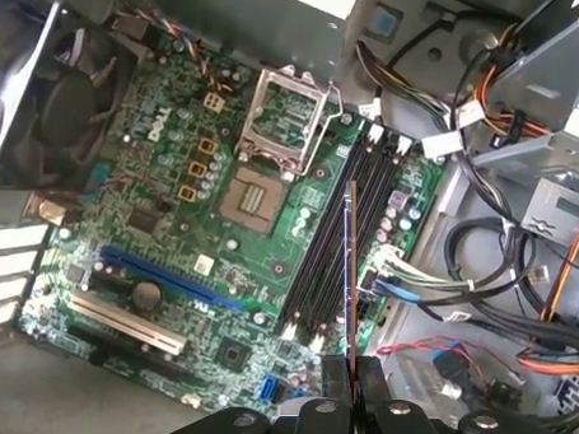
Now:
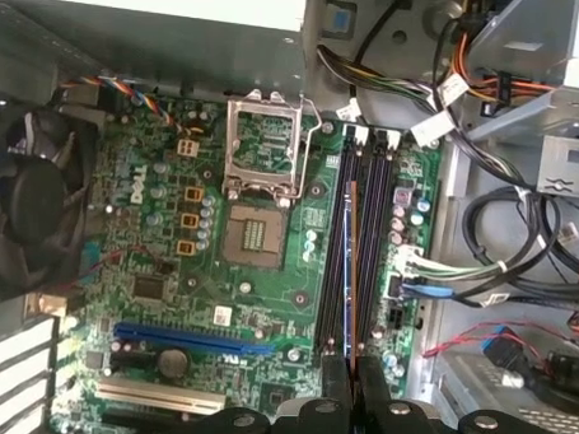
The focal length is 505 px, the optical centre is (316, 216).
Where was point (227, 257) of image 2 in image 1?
[222, 212]
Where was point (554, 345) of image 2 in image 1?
[499, 373]
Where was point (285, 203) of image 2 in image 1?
[289, 177]
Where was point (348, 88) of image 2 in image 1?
[375, 88]
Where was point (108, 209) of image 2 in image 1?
[126, 138]
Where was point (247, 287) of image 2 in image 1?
[234, 244]
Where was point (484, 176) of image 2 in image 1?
[477, 202]
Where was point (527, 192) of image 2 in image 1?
[511, 225]
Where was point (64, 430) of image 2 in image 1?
[30, 331]
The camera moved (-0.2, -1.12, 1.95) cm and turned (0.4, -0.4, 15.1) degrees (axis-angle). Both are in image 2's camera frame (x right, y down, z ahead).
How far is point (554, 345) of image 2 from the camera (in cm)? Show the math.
Match in image 1: (499, 373)
Lens distortion: small
Corrected for the turn = (499, 373) rotated by (-0.4, 0.4, -15.1) degrees = (539, 323)
Disparity in y = 323 − 345 = -22 px
Pixels from centre = 323 − 216 = 107 px
Depth = (focal length × move down − pixels from centre × move ahead) ÷ disparity = (505 × (-1.12) − 107 × 1.95) ÷ (-22) = (-565.6 − 208.65) ÷ (-22) = -774.25 ÷ (-22) = 35.2 cm
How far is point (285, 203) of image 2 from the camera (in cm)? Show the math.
Match in image 1: (289, 177)
Lens distortion: small
Corrected for the turn = (289, 177) rotated by (-0.4, 0.4, -15.1) degrees = (284, 188)
Disparity in y = 188 − 203 = -15 px
Pixels from centre = 188 − 216 = -28 px
Depth = (focal length × move down − pixels from centre × move ahead) ÷ disparity = (505 × (-1.12) − (-28) × 1.95) ÷ (-15) = (-565.6 − (-54.6)) ÷ (-15) = -511 ÷ (-15) = 34.1 cm
